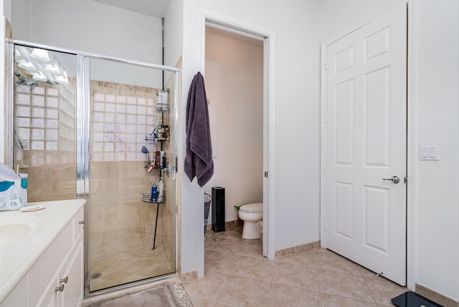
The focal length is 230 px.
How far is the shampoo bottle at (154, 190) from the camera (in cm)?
214.5
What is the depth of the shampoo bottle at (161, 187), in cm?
214.6
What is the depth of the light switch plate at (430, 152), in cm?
167.4
